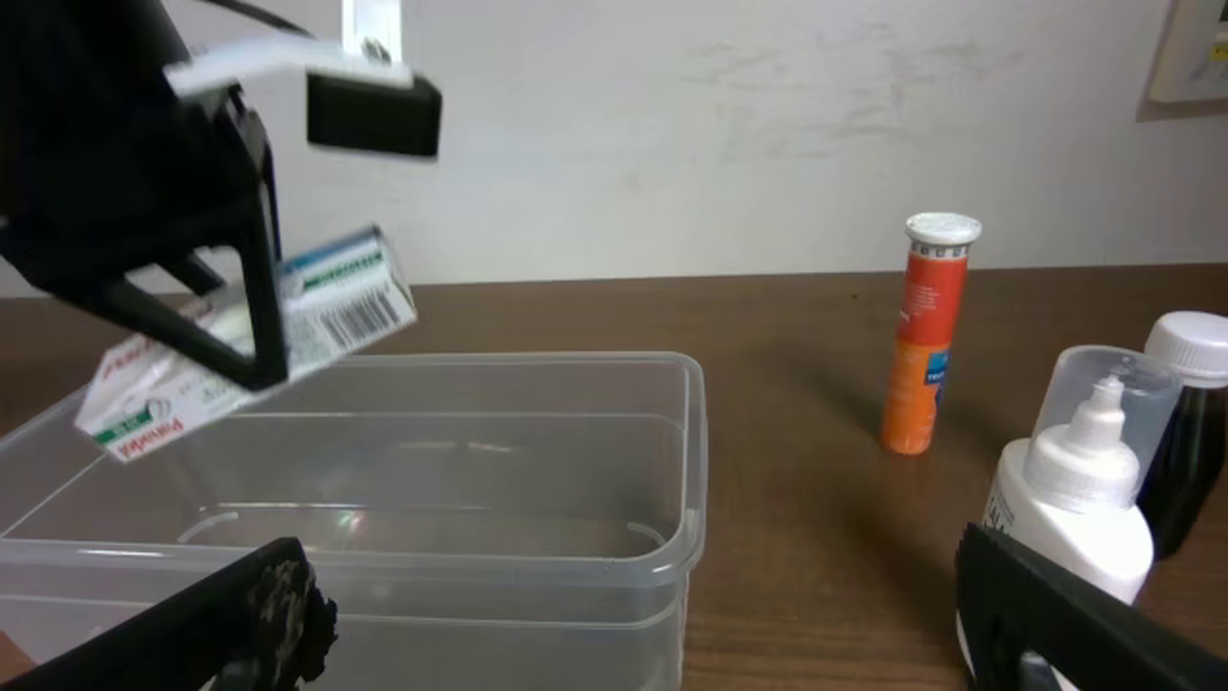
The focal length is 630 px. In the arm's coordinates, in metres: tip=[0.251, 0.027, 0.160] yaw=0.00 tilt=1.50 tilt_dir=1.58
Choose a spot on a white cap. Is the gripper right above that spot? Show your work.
White cap: at (1186, 342)
Spot straight below the gripper: below the image
Gap right in the image ≈ 0.224 m
Gap up in the image ≈ 0.151 m
Image right, in the arm's axes = (cos(yaw), sin(yaw)) = (cos(0.00), sin(0.00)) = (1.000, 0.000)
Image up, in the arm's axes = (-sin(yaw), cos(yaw)) = (0.000, 1.000)
Move = gap right × image right + gap up × image up = 0.224 × (1.000, 0.000) + 0.151 × (0.000, 1.000) = (0.224, 0.151) m
Goal = tip + move = (0.251, 0.027) + (0.224, 0.151) = (0.475, 0.178) m
Distance to move = √(0.224² + 0.151²) = 0.270 m
Lined up (within 0.02 m)? 0.270 ≥ 0.02, so no
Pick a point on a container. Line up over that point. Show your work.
Container: at (484, 480)
Spot straight below the gripper: below the image
Gap right in the image ≈ -0.082 m
Gap up in the image ≈ 0.197 m
Image right, in the arm's axes = (cos(yaw), sin(yaw)) = (cos(0.00), sin(0.00)) = (1.000, 0.000)
Image up, in the arm's axes = (-sin(yaw), cos(yaw)) = (0.000, 1.000)
Move = gap right × image right + gap up × image up = -0.082 × (1.000, 0.000) + 0.197 × (0.000, 1.000) = (-0.082, 0.197) m
Goal = tip + move = (0.251, 0.027) + (-0.082, 0.197) = (0.169, 0.224) m
Distance to move = √((-0.082)² + 0.197²) = 0.213 m
Lined up to begin with (within 0.02 m)? 0.213 ≥ 0.02, so no
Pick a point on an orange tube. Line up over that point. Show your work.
Orange tube: at (944, 233)
Spot straight below the gripper: below the image
Gap right in the image ≈ 0.161 m
Gap up in the image ≈ 0.226 m
Image right, in the arm's axes = (cos(yaw), sin(yaw)) = (cos(0.00), sin(0.00)) = (1.000, 0.000)
Image up, in the arm's axes = (-sin(yaw), cos(yaw)) = (0.000, 1.000)
Move = gap right × image right + gap up × image up = 0.161 × (1.000, 0.000) + 0.226 × (0.000, 1.000) = (0.161, 0.226) m
Goal = tip + move = (0.251, 0.027) + (0.161, 0.226) = (0.412, 0.253) m
Distance to move = √(0.161² + 0.226²) = 0.277 m
Lined up to begin with (within 0.02 m)? 0.277 ≥ 0.02, so no
